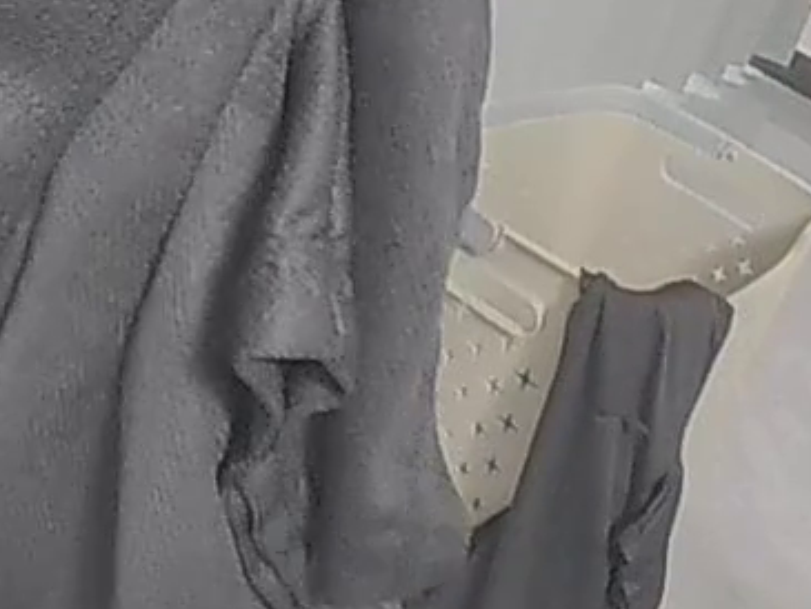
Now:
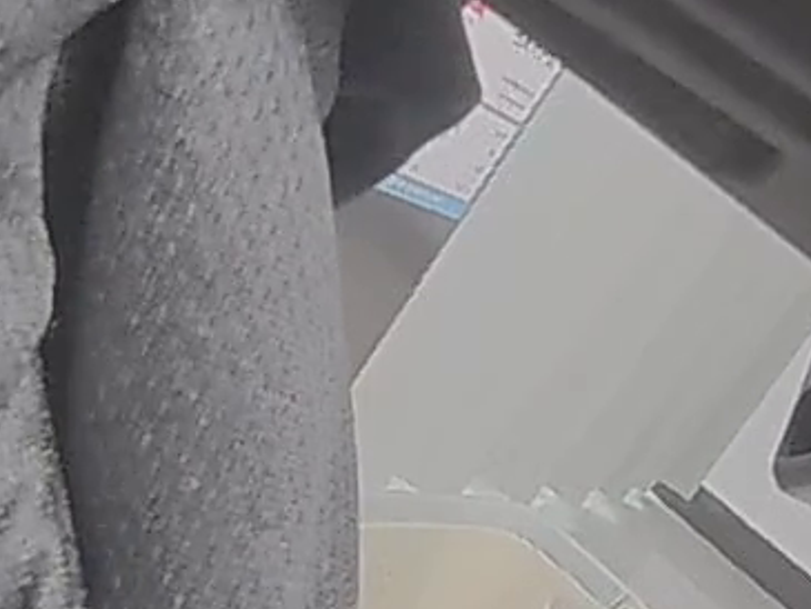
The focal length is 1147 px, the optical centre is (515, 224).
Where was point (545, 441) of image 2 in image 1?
[638, 39]
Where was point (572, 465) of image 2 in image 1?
[669, 56]
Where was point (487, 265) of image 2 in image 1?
out of view
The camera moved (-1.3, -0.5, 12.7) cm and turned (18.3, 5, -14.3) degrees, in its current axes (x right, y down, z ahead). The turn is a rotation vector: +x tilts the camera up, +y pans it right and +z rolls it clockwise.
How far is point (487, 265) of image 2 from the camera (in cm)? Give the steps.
Same point in image 1: out of view, so can't triangulate
Depth by eye: about 150.9 cm
